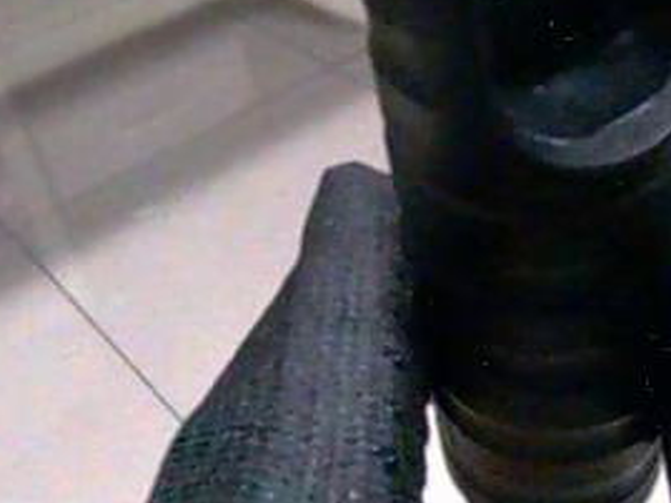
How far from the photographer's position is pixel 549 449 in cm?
8.9

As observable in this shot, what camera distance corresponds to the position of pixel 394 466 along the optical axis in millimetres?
65

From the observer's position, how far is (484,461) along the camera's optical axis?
0.093m

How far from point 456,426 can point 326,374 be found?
2.6 cm

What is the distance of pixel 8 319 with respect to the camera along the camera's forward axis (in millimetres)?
1265

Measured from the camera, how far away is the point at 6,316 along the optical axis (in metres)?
1.270

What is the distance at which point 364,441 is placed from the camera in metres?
0.065

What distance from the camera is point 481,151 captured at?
66 millimetres

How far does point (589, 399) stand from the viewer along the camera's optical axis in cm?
8.4

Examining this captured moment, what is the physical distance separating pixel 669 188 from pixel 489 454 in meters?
0.033

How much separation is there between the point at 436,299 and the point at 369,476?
0.020 metres

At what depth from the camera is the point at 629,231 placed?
71 millimetres

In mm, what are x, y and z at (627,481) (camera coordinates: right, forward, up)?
(28, 95, -22)

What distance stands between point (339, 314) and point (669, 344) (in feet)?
0.095

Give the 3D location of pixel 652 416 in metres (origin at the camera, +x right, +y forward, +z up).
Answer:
(0.028, 0.089, -0.015)

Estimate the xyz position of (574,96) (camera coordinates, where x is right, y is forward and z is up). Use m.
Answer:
(0.016, 0.066, 0.010)
